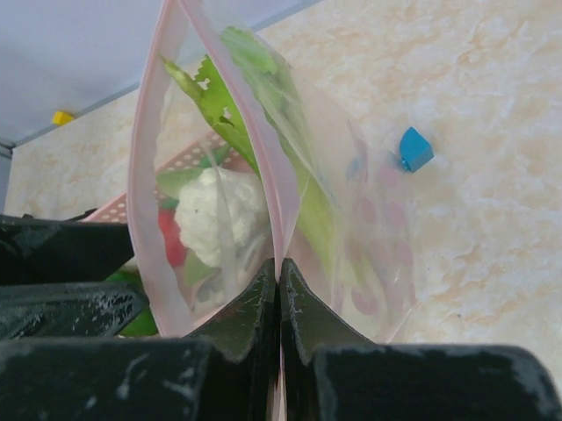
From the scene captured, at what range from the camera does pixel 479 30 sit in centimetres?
43.0

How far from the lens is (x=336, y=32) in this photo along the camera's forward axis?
0.521 metres

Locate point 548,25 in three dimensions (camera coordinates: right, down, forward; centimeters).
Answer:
(28.7, -19.8, 39.7)

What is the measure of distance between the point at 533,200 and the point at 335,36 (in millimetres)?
328

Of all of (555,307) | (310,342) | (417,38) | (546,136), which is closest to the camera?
(310,342)

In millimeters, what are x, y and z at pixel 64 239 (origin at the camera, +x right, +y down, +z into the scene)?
(-113, 15, 199)

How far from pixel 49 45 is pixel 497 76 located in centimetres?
66.1

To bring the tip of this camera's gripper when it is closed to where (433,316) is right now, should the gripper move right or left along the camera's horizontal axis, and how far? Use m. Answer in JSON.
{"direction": "right", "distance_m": 0.152}

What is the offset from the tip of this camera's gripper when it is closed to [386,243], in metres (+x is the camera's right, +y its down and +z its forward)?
(0.114, 0.014, 0.254)

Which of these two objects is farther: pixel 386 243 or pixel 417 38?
pixel 417 38

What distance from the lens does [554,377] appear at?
316 mm

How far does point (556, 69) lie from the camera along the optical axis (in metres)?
0.382

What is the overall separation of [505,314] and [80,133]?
2.449ft

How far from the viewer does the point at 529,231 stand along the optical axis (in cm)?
35.4

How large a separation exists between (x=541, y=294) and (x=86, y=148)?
2.388ft

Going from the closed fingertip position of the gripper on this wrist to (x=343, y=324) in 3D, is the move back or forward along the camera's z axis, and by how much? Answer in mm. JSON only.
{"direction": "back", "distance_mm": 63}

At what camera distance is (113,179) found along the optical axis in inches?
25.47

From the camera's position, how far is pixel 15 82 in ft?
2.272

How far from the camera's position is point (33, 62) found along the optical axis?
0.653 meters

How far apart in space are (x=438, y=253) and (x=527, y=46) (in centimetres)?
24.5

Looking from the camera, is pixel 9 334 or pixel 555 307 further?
pixel 555 307

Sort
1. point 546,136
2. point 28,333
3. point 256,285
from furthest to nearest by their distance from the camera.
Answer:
point 546,136, point 28,333, point 256,285

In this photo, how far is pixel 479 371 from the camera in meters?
0.031

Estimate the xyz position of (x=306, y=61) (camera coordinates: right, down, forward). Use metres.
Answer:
(0.035, -0.208, 0.531)

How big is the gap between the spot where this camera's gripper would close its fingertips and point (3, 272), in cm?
14.8

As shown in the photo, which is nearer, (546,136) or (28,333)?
(28,333)

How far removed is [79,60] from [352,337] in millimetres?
738
